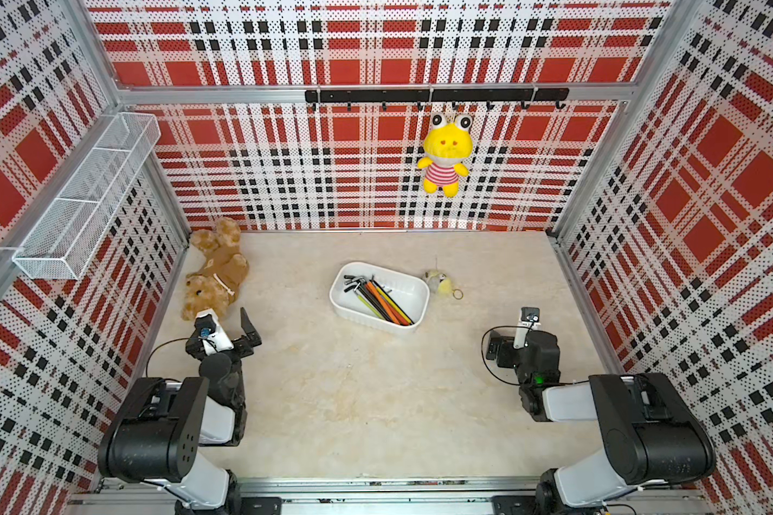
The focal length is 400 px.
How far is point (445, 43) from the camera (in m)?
0.85
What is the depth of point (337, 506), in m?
0.77
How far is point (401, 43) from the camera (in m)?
0.85
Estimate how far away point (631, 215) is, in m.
0.97
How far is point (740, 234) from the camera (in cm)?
69.4
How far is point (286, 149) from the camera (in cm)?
106.6
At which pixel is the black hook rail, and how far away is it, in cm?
(419, 96), 90.4 cm
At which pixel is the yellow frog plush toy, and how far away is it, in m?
(447, 142), 0.930 m
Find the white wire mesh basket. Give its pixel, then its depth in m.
(59, 247), 0.695 m
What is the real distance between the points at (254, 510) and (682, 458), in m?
0.69
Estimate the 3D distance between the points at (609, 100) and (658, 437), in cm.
81.7
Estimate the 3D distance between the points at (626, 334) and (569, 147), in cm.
50.4
